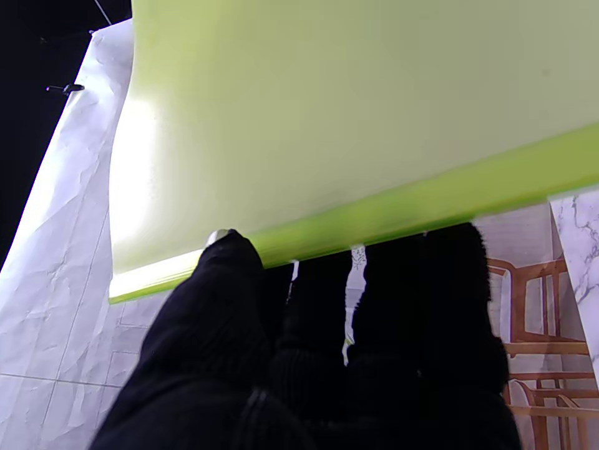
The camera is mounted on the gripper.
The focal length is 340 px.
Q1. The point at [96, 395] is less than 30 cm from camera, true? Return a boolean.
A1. false

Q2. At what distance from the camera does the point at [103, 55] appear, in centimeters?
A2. approximately 97.6 cm

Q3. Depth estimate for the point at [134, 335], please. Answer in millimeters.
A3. approximately 622 mm

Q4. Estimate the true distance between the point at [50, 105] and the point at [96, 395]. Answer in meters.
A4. approximately 3.010 m

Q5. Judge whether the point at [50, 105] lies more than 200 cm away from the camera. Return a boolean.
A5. true

